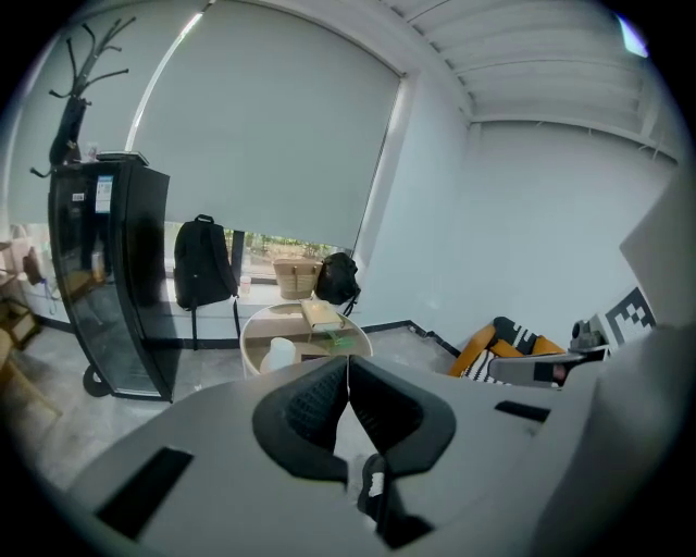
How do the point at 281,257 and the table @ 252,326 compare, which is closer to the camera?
The table @ 252,326.
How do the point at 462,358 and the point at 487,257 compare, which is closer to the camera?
The point at 462,358.
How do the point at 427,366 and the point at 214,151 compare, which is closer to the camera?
The point at 214,151.
